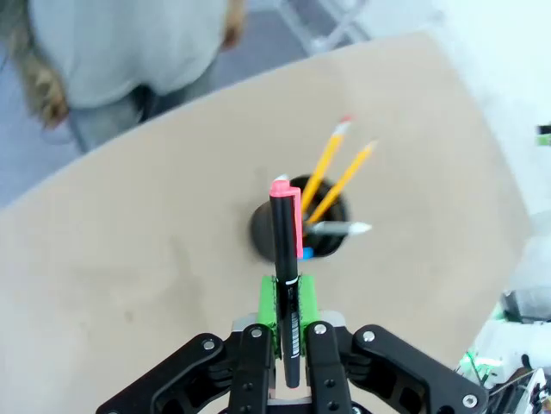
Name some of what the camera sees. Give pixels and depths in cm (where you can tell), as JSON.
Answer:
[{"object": "pink-red cap", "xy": [281, 187]}, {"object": "pen holder", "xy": [326, 245], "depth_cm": 30.8}]

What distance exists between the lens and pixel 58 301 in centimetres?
28.4

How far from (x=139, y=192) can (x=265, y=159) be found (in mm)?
164

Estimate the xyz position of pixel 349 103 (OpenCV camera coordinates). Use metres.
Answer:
(0.117, -0.172, 0.467)

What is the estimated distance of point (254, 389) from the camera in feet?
0.26

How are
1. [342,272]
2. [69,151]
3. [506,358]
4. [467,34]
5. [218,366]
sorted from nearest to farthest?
[218,366] < [342,272] < [506,358] < [69,151] < [467,34]

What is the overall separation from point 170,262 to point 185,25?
0.35 metres

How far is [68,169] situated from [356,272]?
0.40 m

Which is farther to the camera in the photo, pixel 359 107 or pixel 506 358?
pixel 506 358

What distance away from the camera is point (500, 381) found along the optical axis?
59.7 centimetres

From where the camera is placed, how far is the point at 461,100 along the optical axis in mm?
590

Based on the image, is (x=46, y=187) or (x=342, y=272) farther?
(x=342, y=272)

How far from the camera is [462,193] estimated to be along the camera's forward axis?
0.53 metres

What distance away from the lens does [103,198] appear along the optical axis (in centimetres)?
32.5

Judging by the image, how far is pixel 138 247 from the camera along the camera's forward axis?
329 mm

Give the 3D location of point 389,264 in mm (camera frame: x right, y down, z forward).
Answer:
(168, 78, 435)

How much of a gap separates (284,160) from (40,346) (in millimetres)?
388

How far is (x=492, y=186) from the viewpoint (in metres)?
0.57
